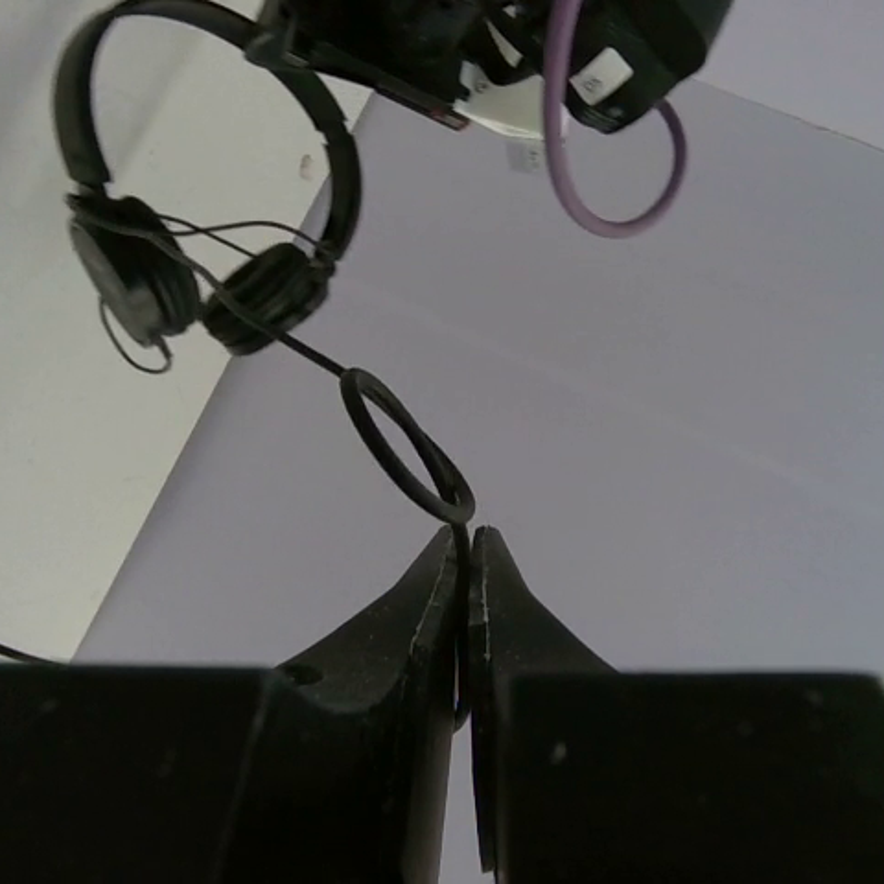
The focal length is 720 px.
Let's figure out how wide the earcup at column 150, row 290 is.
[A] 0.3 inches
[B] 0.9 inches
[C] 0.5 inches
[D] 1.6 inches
[D] 1.6 inches

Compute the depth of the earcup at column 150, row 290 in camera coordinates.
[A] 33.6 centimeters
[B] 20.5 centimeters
[A] 33.6 centimeters

